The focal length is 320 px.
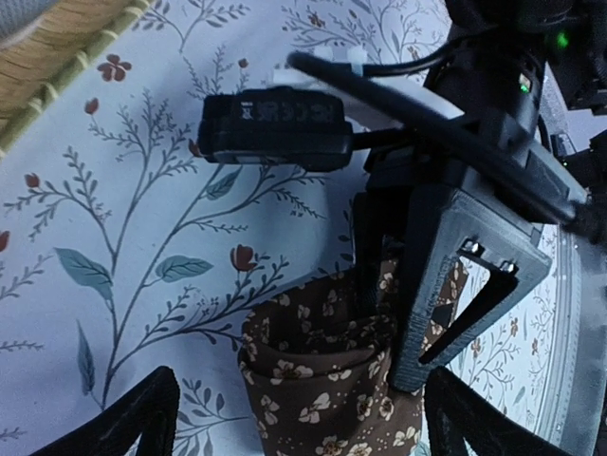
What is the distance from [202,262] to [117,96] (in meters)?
0.086

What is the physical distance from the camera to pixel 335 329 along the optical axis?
0.455 ft

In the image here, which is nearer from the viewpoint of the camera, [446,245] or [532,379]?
[446,245]

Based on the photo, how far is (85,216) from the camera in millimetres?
108

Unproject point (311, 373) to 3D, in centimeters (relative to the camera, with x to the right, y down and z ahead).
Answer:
(0.3, 4.6, 9.2)

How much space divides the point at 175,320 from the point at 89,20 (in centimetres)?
13.9

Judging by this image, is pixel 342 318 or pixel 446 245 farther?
pixel 342 318

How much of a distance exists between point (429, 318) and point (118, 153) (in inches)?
5.46

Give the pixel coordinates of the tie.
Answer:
(322, 380)

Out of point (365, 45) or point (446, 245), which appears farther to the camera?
point (365, 45)

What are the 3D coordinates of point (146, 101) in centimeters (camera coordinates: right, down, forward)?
(-7.1, -5.6, 13.0)

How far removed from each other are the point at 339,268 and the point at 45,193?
0.140 metres

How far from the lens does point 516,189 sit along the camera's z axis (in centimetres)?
8.4

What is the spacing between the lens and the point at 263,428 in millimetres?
99

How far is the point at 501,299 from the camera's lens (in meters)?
0.106

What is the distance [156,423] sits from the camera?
0.079m

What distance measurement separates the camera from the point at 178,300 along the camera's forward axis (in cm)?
12.0

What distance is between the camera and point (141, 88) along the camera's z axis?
0.425ft
